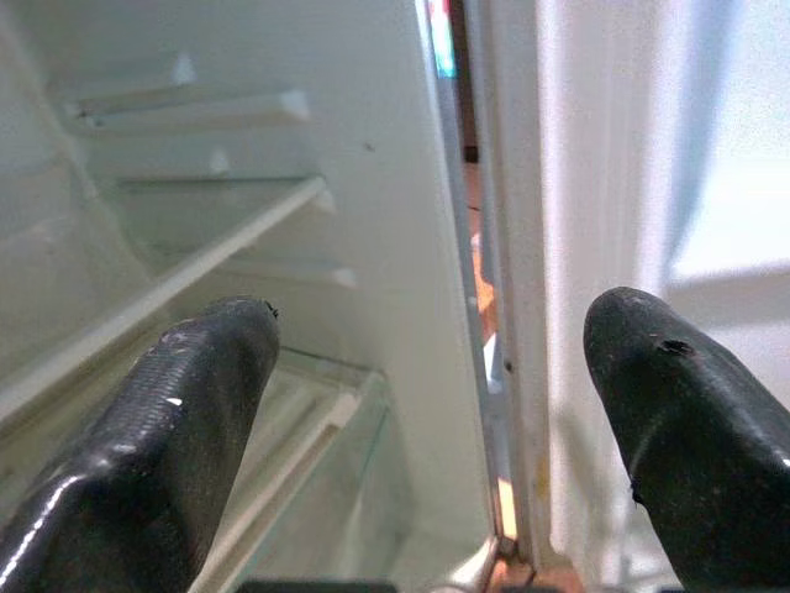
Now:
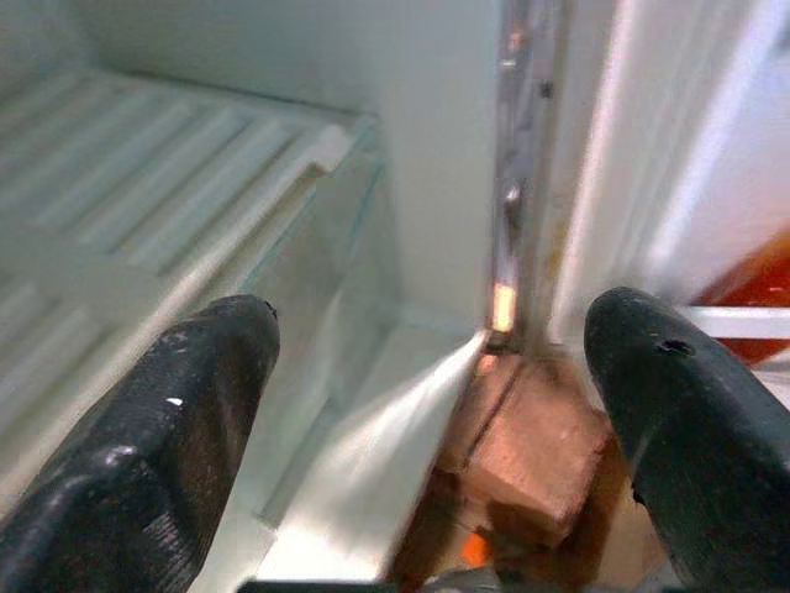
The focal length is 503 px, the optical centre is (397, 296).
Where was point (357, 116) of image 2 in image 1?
[367, 375]
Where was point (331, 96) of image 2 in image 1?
[349, 360]
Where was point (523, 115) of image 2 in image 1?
[489, 380]
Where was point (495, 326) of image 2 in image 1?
[502, 533]
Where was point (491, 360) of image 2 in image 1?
[504, 568]
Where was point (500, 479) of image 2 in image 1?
out of view
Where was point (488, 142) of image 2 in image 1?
[467, 396]
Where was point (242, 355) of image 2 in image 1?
on the gripper
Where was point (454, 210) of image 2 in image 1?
[450, 440]
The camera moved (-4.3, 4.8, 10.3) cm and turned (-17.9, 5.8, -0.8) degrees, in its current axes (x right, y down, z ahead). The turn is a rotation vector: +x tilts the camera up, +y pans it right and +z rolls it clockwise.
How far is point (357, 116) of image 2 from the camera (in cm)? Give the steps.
Match in image 1: (367, 375)
Lens distortion: small
Without the rotation = (367, 375) rotated by (17.9, -5.8, 0.8) degrees = (315, 216)
Shift in y = 216 - 116 = 100 px
Pixels from centre = 216 - 296 = -80 px
Depth = (focal length × move down - pixels from centre × move ahead) / shift = (503 × 4.8 - (-80) × 10.3) / 100 = (2414.4 - (-824)) / 100 = 3238.4 / 100 = 32.4 cm
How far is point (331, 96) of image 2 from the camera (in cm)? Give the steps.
Match in image 1: (349, 360)
Lens distortion: small
Without the rotation = (349, 360) rotated by (17.9, -5.8, 0.8) degrees = (296, 200)
Shift in y = 200 - 96 = 104 px
Pixels from centre = 200 - 296 = -96 px
Depth = (focal length × move down - pixels from centre × move ahead) / shift = (503 × 4.8 - (-96) × 10.3) / 104 = (2414.4 - (-988.8)) / 104 = 3403.2 / 104 = 32.7 cm
